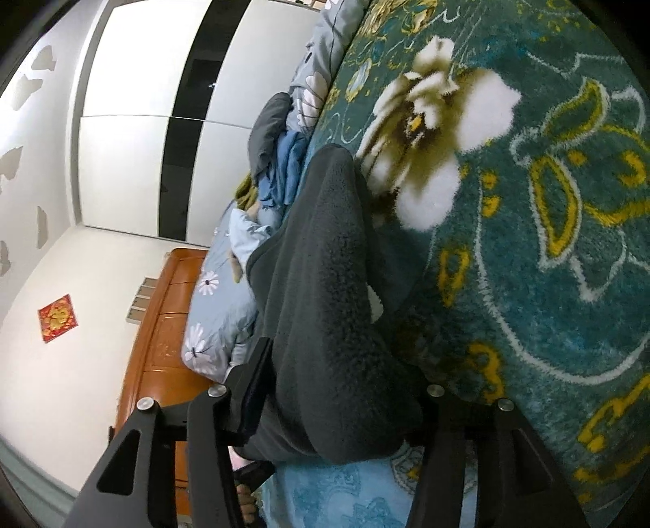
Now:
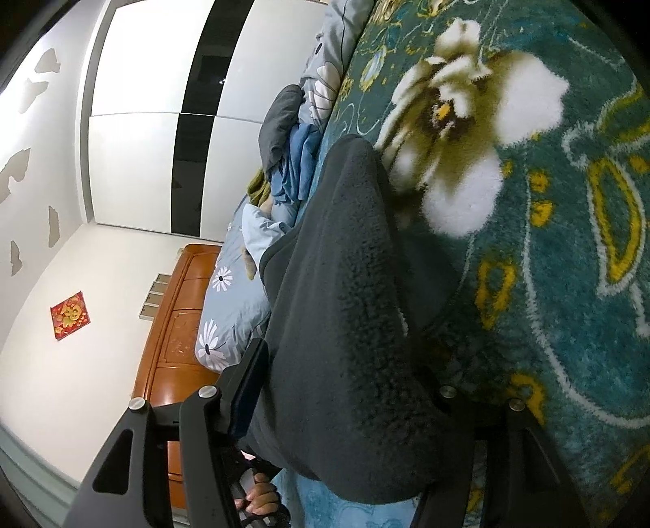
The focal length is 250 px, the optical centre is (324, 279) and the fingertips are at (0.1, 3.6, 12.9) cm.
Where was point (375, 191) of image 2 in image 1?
[351, 193]
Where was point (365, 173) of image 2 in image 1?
[344, 179]
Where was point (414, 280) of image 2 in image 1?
[387, 272]
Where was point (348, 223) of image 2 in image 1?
[329, 224]
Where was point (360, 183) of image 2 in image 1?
[339, 188]
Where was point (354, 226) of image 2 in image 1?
[333, 225]
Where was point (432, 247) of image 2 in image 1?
[402, 242]
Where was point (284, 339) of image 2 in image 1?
[278, 333]
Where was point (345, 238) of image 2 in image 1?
[326, 237]
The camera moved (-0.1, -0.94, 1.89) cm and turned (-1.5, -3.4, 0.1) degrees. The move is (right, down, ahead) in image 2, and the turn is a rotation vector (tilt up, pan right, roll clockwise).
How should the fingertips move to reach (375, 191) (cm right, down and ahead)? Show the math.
Match in image 1: (351, 193)
Lens distortion: small
With the camera's turn undone = (351, 193) rotated by (1.5, 3.4, -0.1) degrees = (366, 185)
Disparity in x = 366 - 375 = -9 px, too small to triangulate
Depth by eye: about 12.8 cm
Right of the camera: about 2.8 cm
Down from the camera: about -4.8 cm
Offset = (right, down, depth) - fingertips = (2.8, -4.8, 12.8) - (0.1, 3.6, 12.9) = (2.7, -8.4, -0.1) cm
If I closed now, would that point be between the fingertips? no
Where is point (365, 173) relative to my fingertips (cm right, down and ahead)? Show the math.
Match in image 1: (344, 179)
Lens distortion: small
With the camera's turn undone = (344, 179) rotated by (1.5, 3.4, -0.1) degrees = (359, 171)
Disparity in x = 359 - 365 = -6 px, too small to triangulate
Depth by eye: about 14.0 cm
Right of the camera: about 2.5 cm
Down from the camera: about -6.4 cm
Offset = (right, down, depth) - fingertips = (2.5, -6.4, 14.0) - (0.1, 3.6, 12.9) = (2.4, -10.0, 1.1) cm
If I closed now, would that point be between the fingertips? no
